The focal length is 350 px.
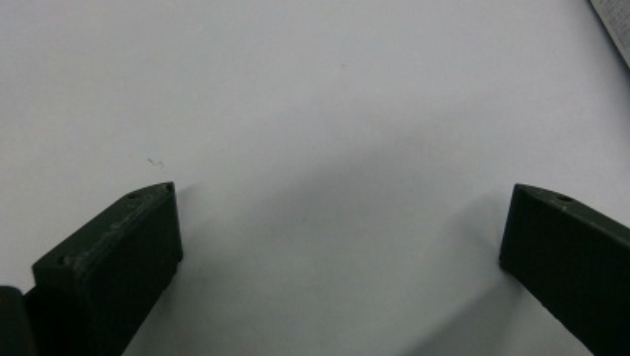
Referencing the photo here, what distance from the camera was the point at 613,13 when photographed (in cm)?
13.1

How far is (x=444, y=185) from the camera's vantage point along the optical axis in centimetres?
11.0

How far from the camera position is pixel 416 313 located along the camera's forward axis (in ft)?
0.308

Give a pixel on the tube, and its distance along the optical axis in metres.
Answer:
[621, 23], 0.127 metres

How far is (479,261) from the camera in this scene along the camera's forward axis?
10.0 cm

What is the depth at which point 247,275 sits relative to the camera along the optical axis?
3.89 inches

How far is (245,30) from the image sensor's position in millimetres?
140

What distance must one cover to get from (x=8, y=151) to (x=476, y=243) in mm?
157

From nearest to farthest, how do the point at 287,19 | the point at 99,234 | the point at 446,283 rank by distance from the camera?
1. the point at 99,234
2. the point at 446,283
3. the point at 287,19

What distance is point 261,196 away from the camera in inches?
4.30

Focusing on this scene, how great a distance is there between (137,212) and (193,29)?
0.323ft

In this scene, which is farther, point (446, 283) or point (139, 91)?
point (139, 91)

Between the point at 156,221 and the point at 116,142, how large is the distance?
0.189 ft

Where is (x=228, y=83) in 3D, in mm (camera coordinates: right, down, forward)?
(-32, -35, 128)

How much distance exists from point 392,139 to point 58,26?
0.483 feet

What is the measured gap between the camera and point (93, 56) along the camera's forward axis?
135 millimetres

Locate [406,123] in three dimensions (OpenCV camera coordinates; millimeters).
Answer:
(32, -19, 120)
